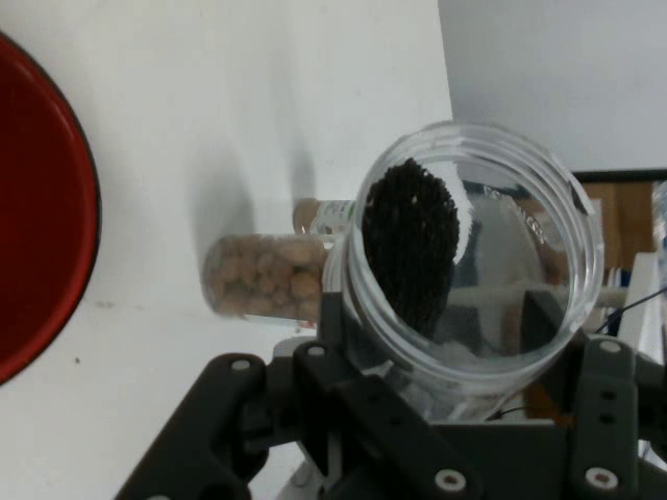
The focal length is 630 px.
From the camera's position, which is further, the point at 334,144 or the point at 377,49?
the point at 377,49

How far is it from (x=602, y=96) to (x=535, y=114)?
0.100 metres

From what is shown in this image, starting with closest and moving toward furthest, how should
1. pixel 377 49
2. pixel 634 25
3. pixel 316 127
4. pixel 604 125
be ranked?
1. pixel 316 127
2. pixel 377 49
3. pixel 634 25
4. pixel 604 125

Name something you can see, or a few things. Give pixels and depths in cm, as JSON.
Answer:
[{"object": "brown-filled jar", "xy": [261, 275], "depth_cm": 41.6}, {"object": "red bowl", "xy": [42, 208], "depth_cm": 30.0}]

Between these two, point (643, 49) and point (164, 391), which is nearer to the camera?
point (164, 391)

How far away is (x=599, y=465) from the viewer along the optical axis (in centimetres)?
9.9

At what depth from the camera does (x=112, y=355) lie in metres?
0.382

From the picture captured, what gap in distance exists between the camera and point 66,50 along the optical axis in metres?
0.352

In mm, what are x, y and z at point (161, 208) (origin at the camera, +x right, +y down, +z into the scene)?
(-113, -26, 410)

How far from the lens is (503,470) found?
0.105 metres

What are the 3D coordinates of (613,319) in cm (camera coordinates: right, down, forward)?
(54.3, 13.6, 123.9)

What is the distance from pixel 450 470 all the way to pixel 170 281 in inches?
13.66

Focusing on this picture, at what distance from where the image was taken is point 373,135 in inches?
25.06

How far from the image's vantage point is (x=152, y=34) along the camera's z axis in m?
0.400

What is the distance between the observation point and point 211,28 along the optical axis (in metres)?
0.443

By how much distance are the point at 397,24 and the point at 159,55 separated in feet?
1.118

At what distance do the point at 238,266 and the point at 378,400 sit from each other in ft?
1.058

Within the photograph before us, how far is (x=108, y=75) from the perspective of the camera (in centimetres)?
37.5
